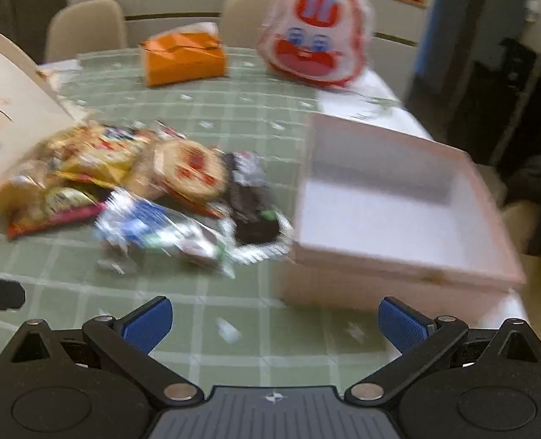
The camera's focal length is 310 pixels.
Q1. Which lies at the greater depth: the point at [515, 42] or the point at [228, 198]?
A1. The point at [515, 42] lies farther out.

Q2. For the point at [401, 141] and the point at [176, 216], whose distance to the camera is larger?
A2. I think the point at [401, 141].

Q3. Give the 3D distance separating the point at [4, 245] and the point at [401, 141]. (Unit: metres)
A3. Around 0.459 m, point to point.

